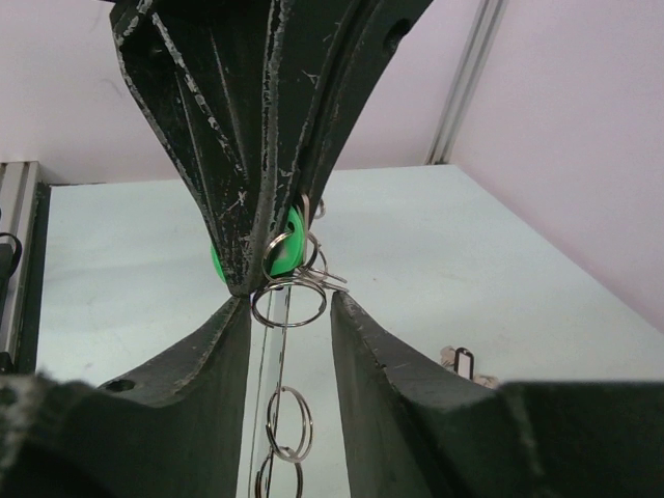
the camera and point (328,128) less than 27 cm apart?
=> yes
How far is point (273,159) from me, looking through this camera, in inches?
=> 4.3 in
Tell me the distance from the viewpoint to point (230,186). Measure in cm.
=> 12.2 cm
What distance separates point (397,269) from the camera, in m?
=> 0.595 m
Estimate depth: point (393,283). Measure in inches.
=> 22.4 in
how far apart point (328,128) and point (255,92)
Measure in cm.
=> 2.0 cm
